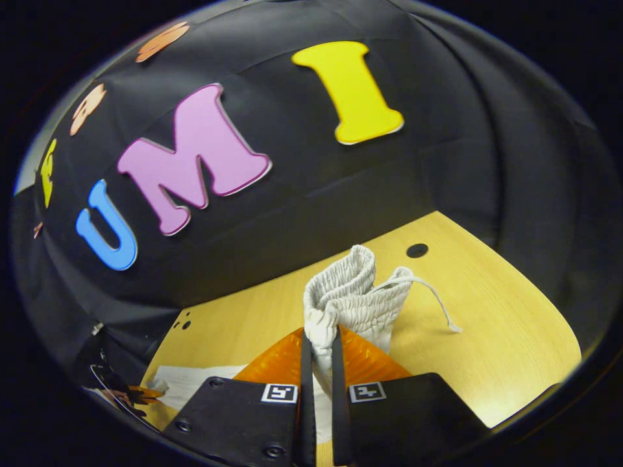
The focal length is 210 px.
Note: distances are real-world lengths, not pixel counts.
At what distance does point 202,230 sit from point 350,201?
384mm

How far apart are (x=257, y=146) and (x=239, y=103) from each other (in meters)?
0.124

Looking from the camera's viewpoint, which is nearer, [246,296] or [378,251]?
[378,251]

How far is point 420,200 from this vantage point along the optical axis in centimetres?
51.5

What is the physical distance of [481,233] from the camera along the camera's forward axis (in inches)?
19.30

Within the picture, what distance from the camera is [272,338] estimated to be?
15.52 inches

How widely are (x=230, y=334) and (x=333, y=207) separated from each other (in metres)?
0.466

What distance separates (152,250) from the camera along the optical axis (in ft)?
1.624

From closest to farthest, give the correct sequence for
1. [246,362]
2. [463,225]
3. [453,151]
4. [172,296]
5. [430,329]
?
[430,329] → [246,362] → [453,151] → [463,225] → [172,296]

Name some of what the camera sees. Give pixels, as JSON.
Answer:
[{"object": "bunched elastic waist", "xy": [350, 295]}, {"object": "white drawstring", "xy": [416, 279]}]

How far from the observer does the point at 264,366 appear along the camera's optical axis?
8.1 centimetres

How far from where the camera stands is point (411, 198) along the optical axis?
51.0 centimetres

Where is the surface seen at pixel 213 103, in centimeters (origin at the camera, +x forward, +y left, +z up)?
(32.6, 21.1, 31.7)

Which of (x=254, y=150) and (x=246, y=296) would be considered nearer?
(x=254, y=150)

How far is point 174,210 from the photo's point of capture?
0.440 metres

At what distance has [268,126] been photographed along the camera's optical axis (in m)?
0.375

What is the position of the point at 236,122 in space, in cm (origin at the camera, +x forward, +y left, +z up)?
(35.9, 15.9, 26.6)

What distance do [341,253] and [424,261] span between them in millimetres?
248
